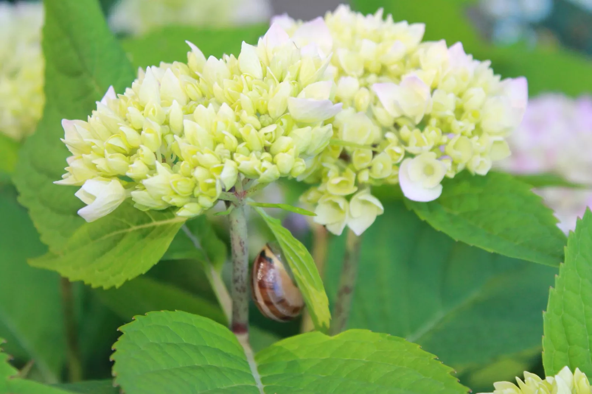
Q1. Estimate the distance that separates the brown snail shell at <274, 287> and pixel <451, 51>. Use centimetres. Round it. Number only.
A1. 8

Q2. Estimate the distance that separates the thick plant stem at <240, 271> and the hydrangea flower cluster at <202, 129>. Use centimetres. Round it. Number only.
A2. 5

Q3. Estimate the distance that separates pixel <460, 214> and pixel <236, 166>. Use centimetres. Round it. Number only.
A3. 7

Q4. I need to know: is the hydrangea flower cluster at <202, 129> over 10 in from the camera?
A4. No

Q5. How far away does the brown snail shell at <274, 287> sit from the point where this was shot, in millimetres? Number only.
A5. 226

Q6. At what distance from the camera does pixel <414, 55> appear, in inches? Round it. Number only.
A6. 9

